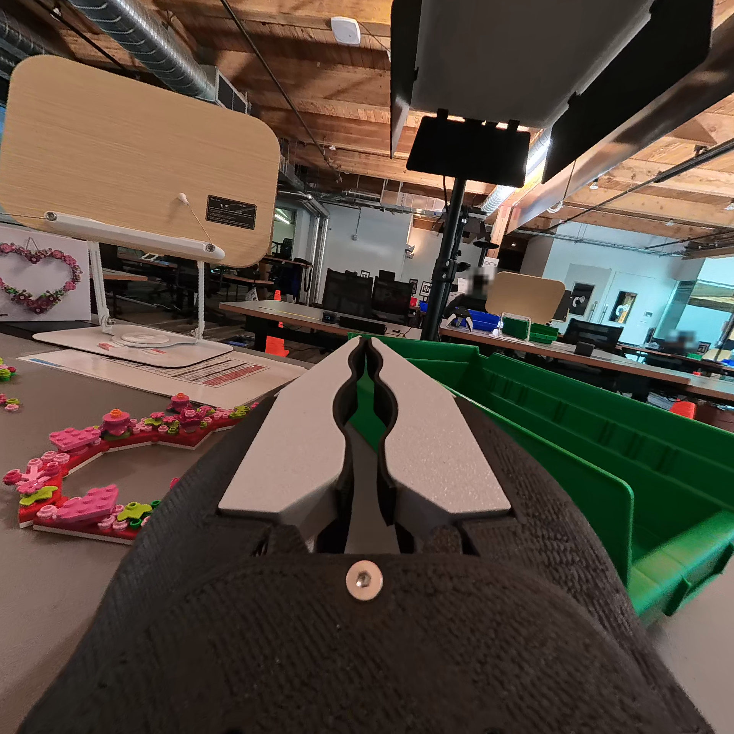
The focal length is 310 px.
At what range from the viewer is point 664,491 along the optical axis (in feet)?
0.84

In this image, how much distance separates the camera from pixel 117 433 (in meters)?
0.23

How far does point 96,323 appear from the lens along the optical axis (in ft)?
1.86

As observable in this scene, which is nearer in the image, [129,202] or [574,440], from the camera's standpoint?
[574,440]

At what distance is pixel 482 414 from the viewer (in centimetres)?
8.9

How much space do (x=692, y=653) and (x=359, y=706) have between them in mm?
250

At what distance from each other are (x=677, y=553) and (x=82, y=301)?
2.655 feet

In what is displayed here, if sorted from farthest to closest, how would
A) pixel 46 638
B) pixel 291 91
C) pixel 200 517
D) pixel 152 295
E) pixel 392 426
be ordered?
pixel 152 295, pixel 291 91, pixel 46 638, pixel 392 426, pixel 200 517

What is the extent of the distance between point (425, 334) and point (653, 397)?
18.459 feet

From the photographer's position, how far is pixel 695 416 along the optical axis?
3.60m

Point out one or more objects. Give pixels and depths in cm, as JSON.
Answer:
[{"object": "green plastic bin", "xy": [576, 429], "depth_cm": 32.1}]

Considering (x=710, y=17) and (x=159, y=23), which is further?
(x=159, y=23)

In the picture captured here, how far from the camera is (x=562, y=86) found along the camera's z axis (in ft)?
1.18

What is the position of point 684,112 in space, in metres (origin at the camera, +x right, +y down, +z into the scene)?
(2.197, -1.765, 2.134)

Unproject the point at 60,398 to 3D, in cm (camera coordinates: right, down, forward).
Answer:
(-29.7, 3.0, 29.9)

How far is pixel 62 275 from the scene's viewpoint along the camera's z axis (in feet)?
1.70

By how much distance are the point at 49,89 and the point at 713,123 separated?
5.66 m

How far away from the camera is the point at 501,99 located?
1.302ft
